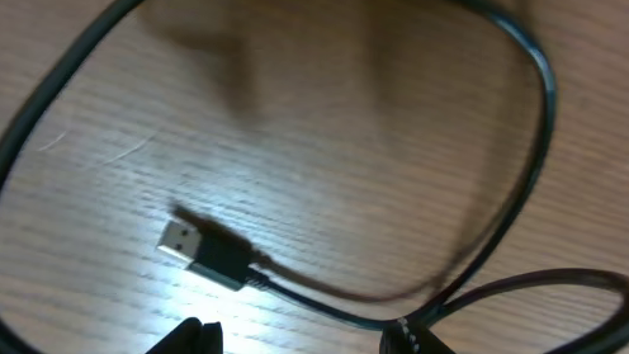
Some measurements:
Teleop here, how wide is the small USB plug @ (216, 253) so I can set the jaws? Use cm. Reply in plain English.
The real width of the small USB plug @ (216, 253) is roughly 1.7 cm.
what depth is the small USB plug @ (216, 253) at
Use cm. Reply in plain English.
The camera is separated from the small USB plug @ (216, 253) by 15.0 cm.
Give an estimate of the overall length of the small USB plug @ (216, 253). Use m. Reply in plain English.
The overall length of the small USB plug @ (216, 253) works out to 0.034 m.
